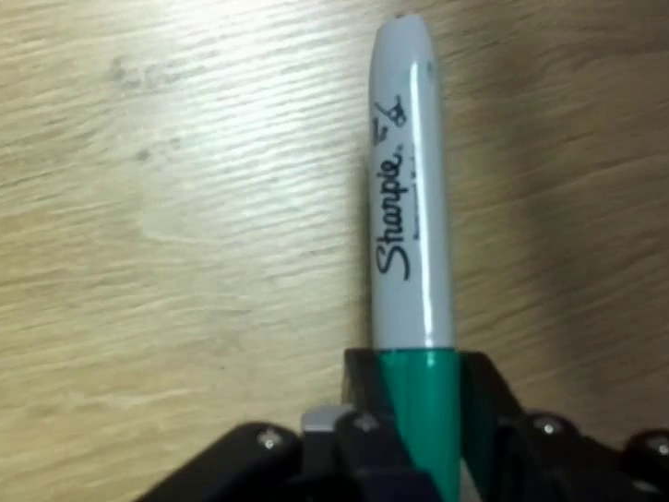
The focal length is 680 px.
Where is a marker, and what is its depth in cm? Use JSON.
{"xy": [409, 206], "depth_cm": 17.0}
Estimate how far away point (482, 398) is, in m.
0.15
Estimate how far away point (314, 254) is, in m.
0.23
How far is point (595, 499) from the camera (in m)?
0.10
